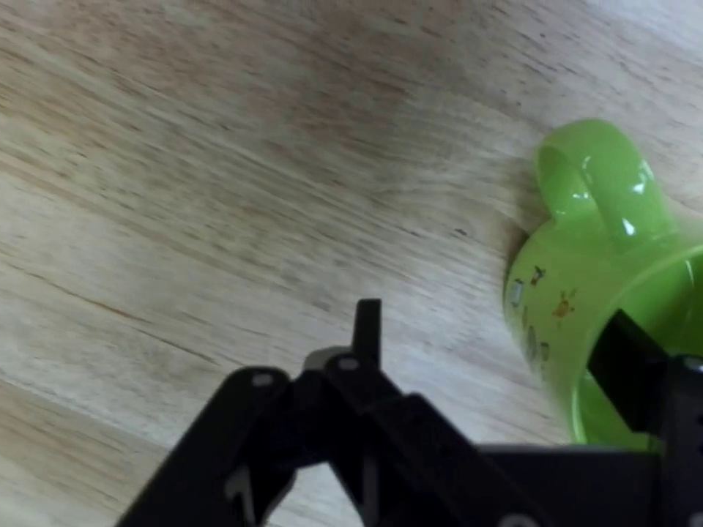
Operator: Does the mug seen at (570, 285) lie farther from the camera than the surface at (307, 45)?
Robot: No
Operator: From the mug seen at (570, 285), how far is the surface at (603, 255)? I need it in cm. Number only.
Robot: 1.4
Operator: What distance is there between the surface at (307, 45) and the surface at (640, 135)? I need it in cm. Number only.
Robot: 13.9
Operator: Give me the range from the camera to the surface at (640, 135). I need it in cm. Number only.
Robot: 21.1
